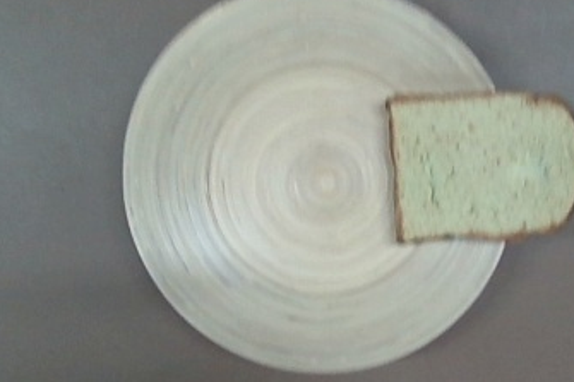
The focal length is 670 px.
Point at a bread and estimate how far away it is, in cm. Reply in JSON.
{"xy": [485, 163], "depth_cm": 49.1}
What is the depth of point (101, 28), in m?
0.53
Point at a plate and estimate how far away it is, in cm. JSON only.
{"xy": [257, 167], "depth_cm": 53.5}
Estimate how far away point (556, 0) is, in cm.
52.6
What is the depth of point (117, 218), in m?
0.55
